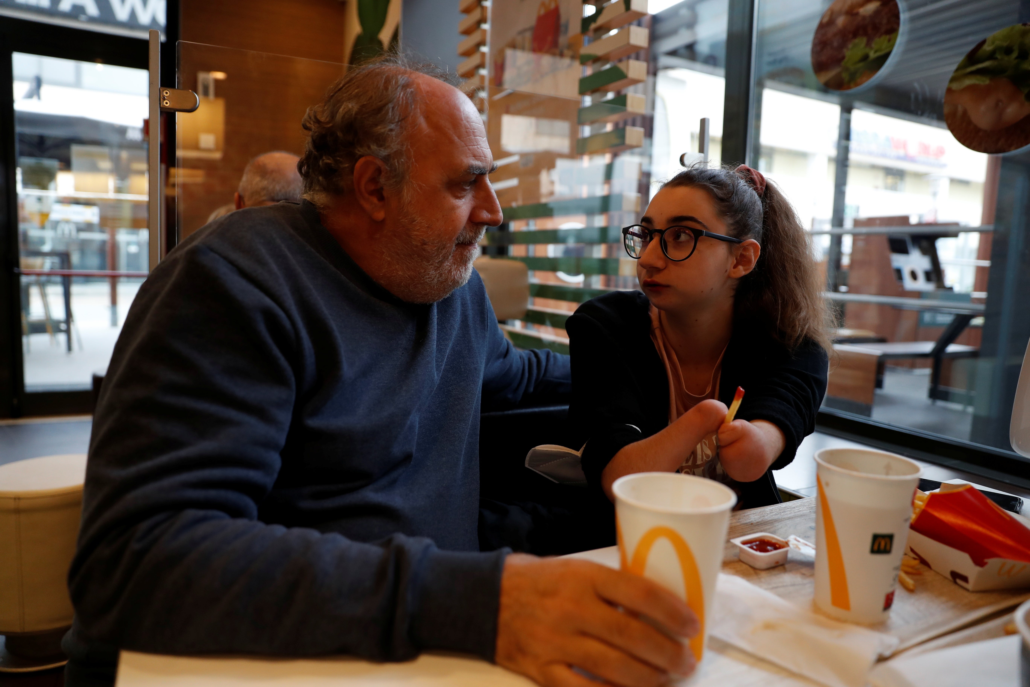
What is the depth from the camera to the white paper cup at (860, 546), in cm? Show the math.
Opposite edges: (866, 449), (866, 624)
Physical span across the line of sight: about 16.3 cm
Apparent span = 624 - 449 = 175 px
Focal length: about 670 px
Depth = focal length * physical span / apparent span = 670 * 16.3 / 175 = 62.4 cm
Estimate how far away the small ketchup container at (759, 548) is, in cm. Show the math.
Opposite edges: (730, 541), (787, 541)
Physical span across the line of sight: about 6.7 cm
Apparent span = 787 - 730 = 57 px
Depth = focal length * physical span / apparent span = 670 * 6.7 / 57 = 78.8 cm
